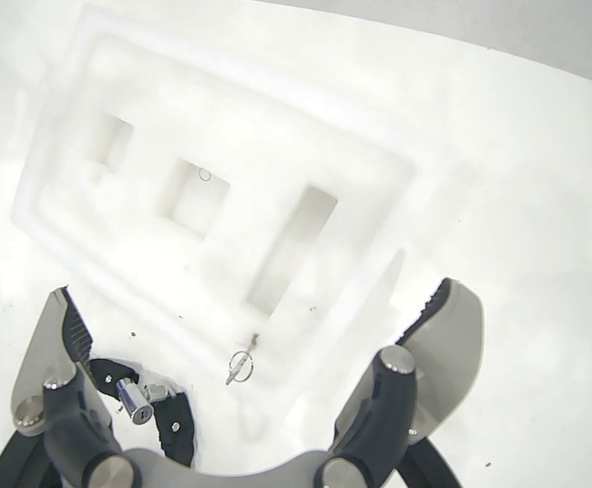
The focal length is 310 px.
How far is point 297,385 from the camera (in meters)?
0.252

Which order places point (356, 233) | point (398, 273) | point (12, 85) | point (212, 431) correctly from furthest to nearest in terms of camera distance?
point (12, 85) > point (212, 431) > point (398, 273) > point (356, 233)

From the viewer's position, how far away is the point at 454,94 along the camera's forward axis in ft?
0.736

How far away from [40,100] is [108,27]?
12.2 cm

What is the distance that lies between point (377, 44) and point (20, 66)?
0.356 m

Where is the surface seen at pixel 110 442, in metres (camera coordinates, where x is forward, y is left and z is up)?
(0.058, 0.041, -0.044)

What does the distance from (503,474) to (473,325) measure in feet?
0.764

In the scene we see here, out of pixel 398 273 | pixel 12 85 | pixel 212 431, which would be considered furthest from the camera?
pixel 12 85

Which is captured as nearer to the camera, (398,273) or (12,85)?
(398,273)

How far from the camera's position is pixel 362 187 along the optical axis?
21.4 centimetres

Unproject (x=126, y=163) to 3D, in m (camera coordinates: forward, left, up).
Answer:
(0.236, 0.140, 0.068)

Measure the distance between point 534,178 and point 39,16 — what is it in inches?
18.49

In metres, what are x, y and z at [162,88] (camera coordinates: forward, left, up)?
(0.232, 0.105, 0.123)

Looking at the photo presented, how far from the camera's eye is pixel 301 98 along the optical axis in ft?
0.723

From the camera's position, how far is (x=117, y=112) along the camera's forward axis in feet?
0.774

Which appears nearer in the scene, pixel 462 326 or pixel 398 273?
pixel 462 326

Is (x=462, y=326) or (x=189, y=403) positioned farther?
(x=189, y=403)

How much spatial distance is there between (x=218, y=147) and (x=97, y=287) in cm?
18.7

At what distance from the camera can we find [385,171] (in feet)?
0.697

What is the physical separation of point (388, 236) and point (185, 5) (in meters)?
0.244

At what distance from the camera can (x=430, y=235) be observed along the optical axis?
0.769 ft

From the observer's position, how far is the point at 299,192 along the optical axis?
0.220 meters

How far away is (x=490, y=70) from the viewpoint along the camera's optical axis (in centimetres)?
22.5
